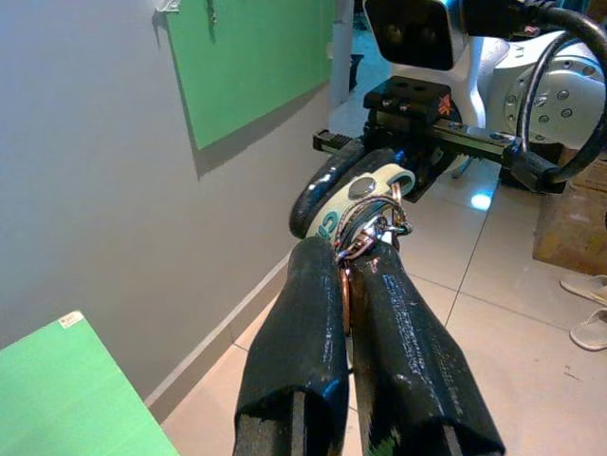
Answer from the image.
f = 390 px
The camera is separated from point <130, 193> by 677 mm.
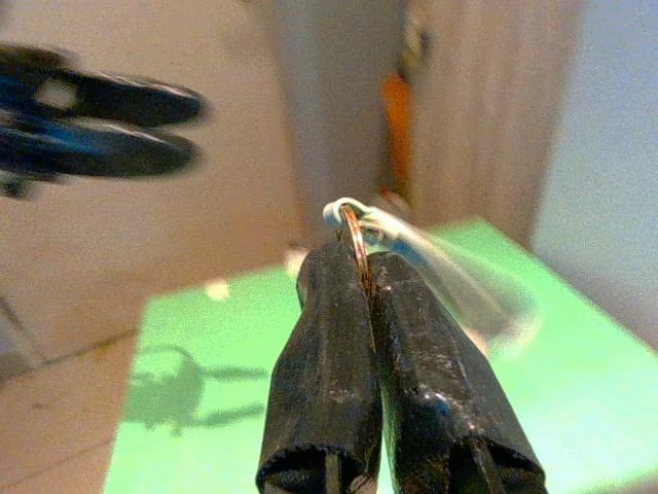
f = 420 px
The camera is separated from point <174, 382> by 507 mm.
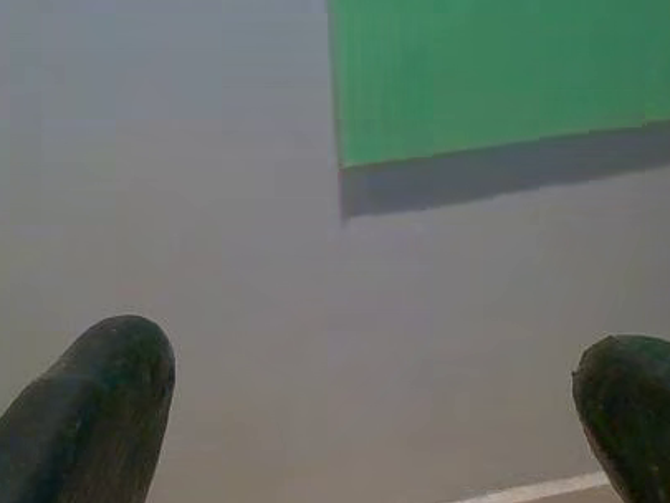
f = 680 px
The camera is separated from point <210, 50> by 548 mm.
